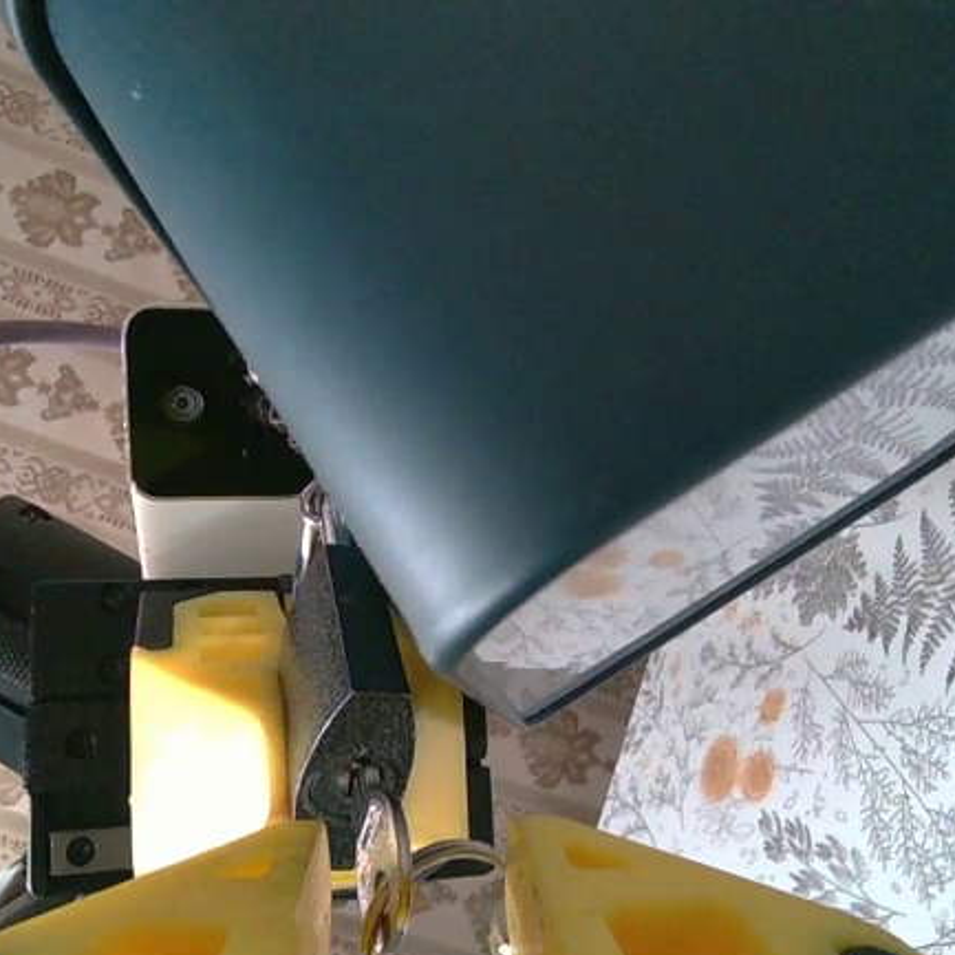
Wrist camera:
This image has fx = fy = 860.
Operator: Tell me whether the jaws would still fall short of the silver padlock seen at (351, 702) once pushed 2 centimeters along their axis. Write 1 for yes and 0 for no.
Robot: 0
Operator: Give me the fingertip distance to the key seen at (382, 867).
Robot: 0.6 centimeters.
